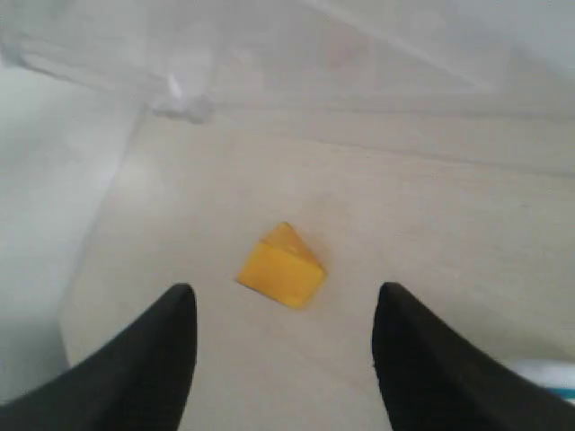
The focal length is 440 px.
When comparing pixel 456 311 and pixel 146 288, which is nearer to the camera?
pixel 456 311

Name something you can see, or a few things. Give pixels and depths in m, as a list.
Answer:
- sponge (281, 268): 0.280 m
- bottle (550, 373): 0.169 m

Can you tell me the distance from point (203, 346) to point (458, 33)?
308 millimetres

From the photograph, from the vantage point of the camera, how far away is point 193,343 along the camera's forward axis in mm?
113

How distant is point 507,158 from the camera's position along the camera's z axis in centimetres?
21.6

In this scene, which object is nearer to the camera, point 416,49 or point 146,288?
point 416,49

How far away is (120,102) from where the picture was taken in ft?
2.938

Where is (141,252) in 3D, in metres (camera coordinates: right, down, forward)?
(-0.197, 0.076, 0.606)

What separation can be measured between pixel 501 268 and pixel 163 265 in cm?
40.4

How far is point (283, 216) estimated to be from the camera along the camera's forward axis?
0.356 metres

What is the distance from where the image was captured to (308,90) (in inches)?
15.61

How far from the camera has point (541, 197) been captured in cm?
19.6

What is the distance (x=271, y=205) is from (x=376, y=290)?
0.148 metres

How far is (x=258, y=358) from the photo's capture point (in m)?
0.315

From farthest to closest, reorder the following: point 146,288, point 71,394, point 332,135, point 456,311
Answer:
point 146,288 > point 332,135 > point 456,311 > point 71,394

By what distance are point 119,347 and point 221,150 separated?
0.435 metres

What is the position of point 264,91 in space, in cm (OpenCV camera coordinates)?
(-2.3, -11.3, 47.2)

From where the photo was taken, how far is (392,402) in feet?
0.336
